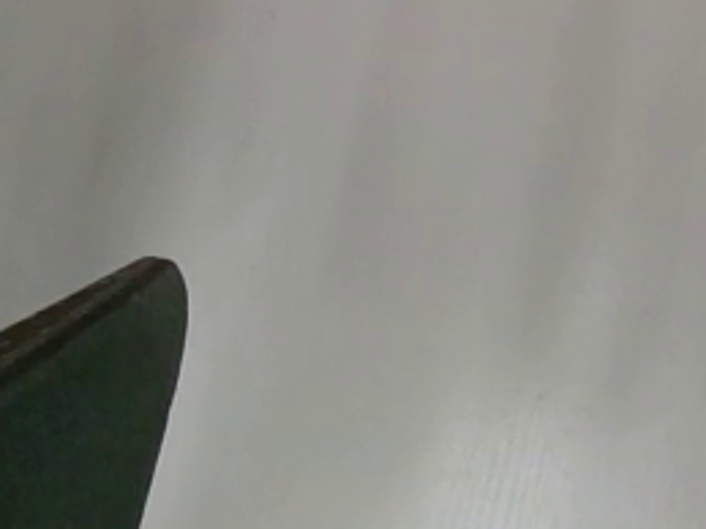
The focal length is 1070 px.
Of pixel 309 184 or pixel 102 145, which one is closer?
pixel 309 184

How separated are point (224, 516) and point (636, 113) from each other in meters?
0.261

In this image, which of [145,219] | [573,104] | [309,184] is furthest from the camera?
[145,219]

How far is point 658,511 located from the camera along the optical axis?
15.16 inches

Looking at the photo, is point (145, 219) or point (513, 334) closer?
point (513, 334)

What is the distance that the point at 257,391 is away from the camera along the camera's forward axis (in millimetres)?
510

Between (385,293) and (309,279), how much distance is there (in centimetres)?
4.4

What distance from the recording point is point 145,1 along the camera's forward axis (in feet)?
1.947

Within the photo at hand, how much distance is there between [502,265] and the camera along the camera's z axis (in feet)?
1.432

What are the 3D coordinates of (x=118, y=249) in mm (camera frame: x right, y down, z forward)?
(-119, -9, 580)

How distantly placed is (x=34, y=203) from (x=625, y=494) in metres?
0.380

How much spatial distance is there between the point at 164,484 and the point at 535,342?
0.209 meters

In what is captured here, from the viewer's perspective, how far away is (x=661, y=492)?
0.385 metres

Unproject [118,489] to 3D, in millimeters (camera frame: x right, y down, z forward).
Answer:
(-27, 26, 134)

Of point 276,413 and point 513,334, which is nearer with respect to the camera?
point 513,334

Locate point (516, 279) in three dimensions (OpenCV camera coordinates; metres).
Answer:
(0.066, 0.006, 0.432)

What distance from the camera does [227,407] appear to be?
0.520 m

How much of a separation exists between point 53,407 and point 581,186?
328 mm

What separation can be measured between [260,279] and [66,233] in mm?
144

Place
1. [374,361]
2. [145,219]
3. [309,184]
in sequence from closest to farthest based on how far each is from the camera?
[374,361] → [309,184] → [145,219]

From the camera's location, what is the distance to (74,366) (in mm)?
121

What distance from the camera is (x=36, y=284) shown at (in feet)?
2.022

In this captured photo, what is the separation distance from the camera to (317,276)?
49.6 cm
